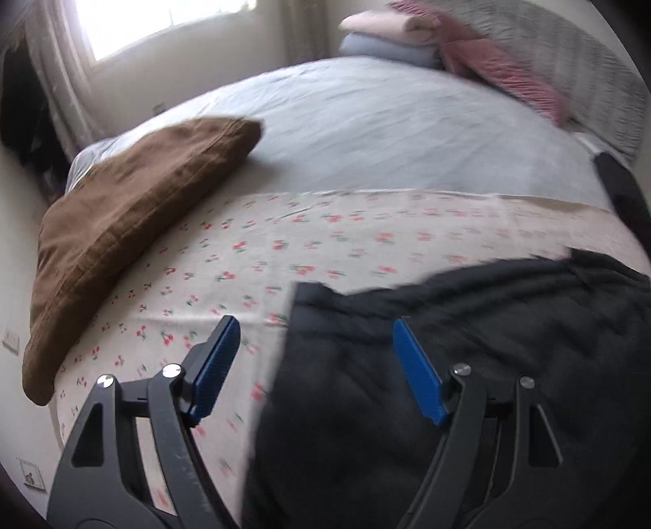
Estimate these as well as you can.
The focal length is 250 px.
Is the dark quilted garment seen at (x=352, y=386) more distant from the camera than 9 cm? yes
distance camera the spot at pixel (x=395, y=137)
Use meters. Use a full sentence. Along the camera's viewing axis, the spot at pixel (x=395, y=137) is 0.381 m out.
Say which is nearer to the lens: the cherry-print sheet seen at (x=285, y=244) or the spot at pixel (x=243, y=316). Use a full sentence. When the cherry-print sheet seen at (x=285, y=244) and the spot at pixel (x=243, y=316) are compared by distance to the camera, the closer is the spot at pixel (x=243, y=316).
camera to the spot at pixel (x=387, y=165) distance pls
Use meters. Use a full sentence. Relative to the camera, the spot at pixel (x=387, y=165) sits at a depth of 0.328 m.
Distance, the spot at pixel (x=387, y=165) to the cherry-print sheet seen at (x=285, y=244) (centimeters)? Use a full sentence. As the crow flies, the spot at pixel (x=387, y=165) to the cherry-print sheet seen at (x=285, y=244) is 19.3 cm.
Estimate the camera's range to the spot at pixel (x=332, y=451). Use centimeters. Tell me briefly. The spot at pixel (x=332, y=451) sits 12.9 cm from the camera.
